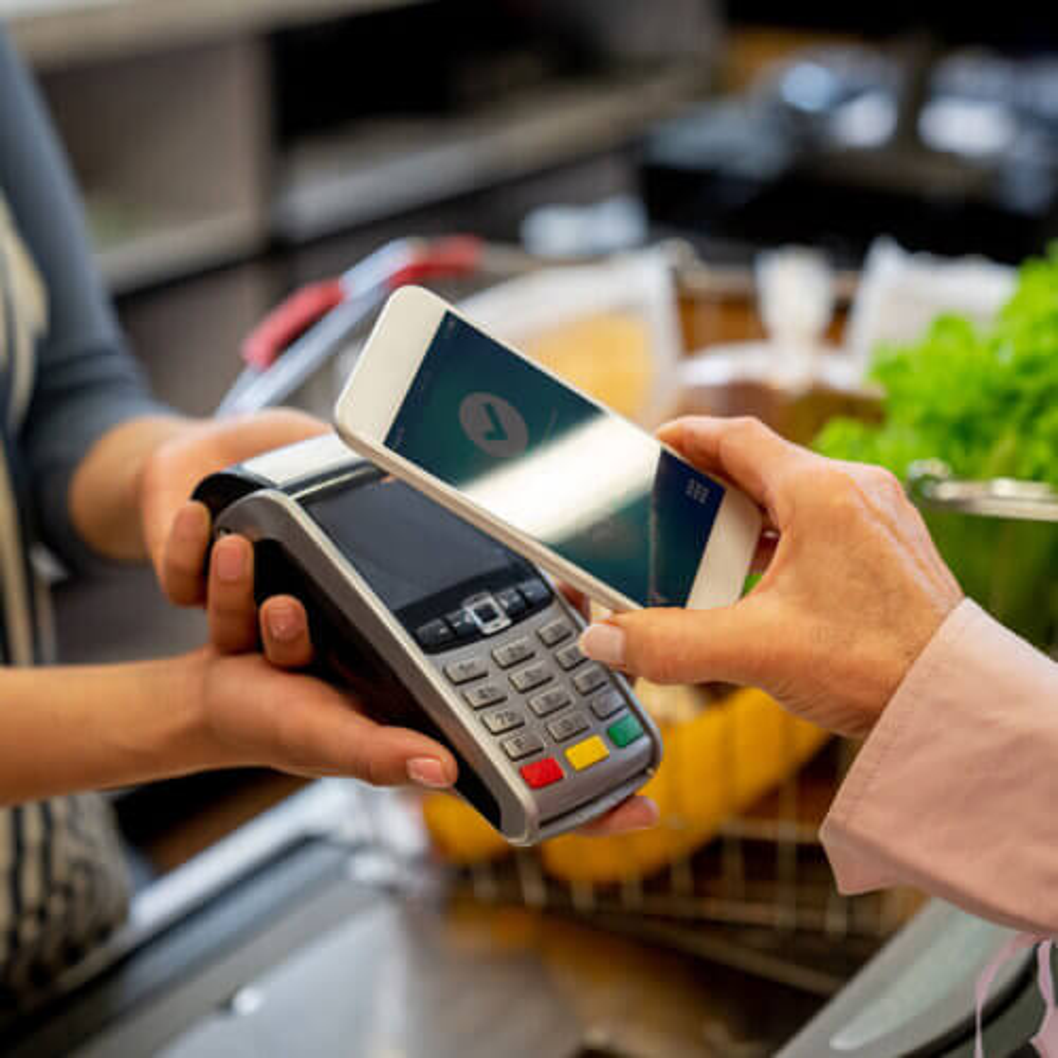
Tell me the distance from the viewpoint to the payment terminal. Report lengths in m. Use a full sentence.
The distance between the lens and the payment terminal is 0.636 m.
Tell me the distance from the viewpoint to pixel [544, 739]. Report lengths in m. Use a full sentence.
The z-distance from the camera to pixel [544, 739] is 0.627 m.
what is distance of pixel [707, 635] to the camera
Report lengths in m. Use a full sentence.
Pixel [707, 635] sits 0.617 m from the camera.
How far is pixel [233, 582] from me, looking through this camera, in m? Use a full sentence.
Pixel [233, 582] is at a depth of 0.645 m.
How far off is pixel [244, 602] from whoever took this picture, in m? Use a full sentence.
The distance from the camera to pixel [244, 602] is 0.656 m.
